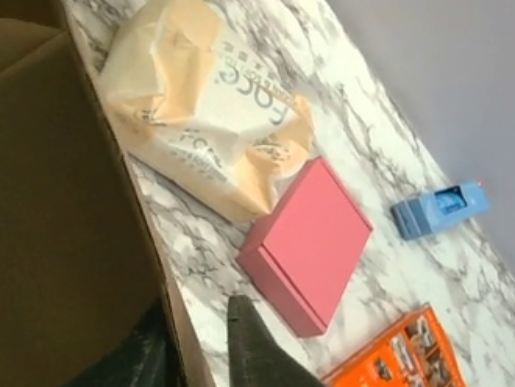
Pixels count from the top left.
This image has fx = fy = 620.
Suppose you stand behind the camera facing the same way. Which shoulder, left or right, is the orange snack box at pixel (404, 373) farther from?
Left.
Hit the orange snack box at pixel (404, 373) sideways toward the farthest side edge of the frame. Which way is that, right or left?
Left.
